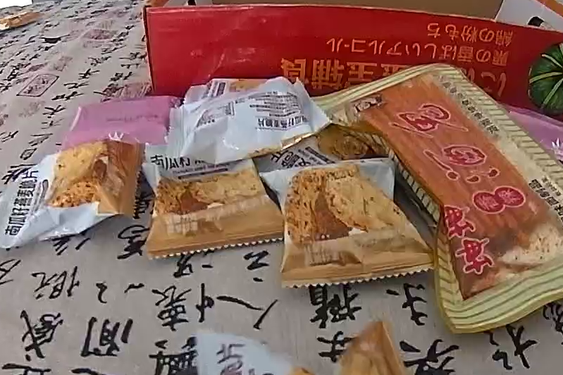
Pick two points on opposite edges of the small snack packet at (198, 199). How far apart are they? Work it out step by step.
Physical size ≈ 5.0 cm
Edge pixels: (154, 201), (270, 198)
Size in the image = √((270 - 154)² + (201 - 198)²) = 116 px
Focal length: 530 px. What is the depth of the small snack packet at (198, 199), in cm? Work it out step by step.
Depth = focal length × physical size / size in the image = 530 × 5.0 / 116 = 22.8 cm
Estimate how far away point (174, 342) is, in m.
0.18
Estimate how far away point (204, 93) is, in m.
0.31
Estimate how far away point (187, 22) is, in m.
0.30
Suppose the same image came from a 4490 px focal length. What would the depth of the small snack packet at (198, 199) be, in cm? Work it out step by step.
Depth = focal length × physical size / size in the image = 4490 × 5.0 / 116 = 193.5 cm
